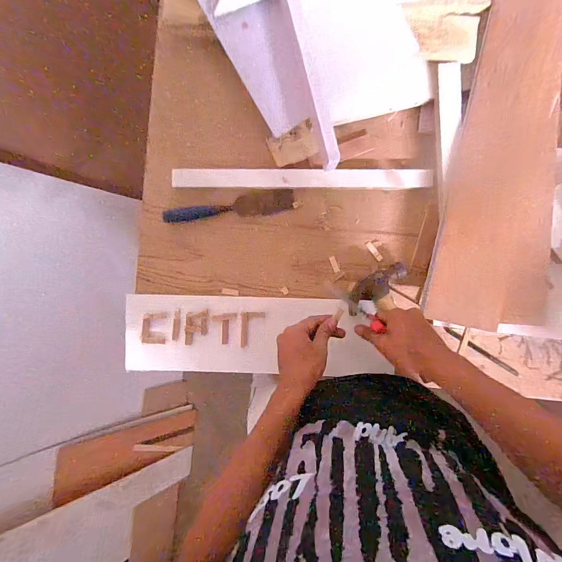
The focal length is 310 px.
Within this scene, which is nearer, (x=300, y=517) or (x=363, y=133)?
(x=300, y=517)

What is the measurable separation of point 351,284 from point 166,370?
38.8cm

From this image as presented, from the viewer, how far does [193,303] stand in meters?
0.591

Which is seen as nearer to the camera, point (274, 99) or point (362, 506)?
point (362, 506)

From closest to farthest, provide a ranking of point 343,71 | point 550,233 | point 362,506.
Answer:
point 362,506, point 343,71, point 550,233

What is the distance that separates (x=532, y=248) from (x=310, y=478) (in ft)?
1.732

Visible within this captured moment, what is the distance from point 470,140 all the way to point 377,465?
0.535m

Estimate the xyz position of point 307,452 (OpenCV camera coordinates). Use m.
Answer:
(0.030, 0.194, 0.348)

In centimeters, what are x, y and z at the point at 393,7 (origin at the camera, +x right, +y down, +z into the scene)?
(18.5, -44.9, 50.3)

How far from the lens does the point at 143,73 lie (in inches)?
21.72

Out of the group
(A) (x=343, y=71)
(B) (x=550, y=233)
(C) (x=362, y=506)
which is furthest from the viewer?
(B) (x=550, y=233)

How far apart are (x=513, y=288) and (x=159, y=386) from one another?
2.177 feet

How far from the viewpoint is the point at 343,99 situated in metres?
0.496

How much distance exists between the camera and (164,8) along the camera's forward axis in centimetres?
53.0

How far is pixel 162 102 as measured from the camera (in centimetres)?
58.9

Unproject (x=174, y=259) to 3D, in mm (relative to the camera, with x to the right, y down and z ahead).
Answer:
(-212, -43, 612)

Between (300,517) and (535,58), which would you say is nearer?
(300,517)

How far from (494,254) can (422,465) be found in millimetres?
405

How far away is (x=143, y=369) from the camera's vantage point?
579 millimetres

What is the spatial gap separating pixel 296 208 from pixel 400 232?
0.201 metres

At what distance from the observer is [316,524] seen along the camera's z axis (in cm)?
25.1

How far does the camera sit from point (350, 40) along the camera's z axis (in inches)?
18.55

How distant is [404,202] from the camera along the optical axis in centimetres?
56.7
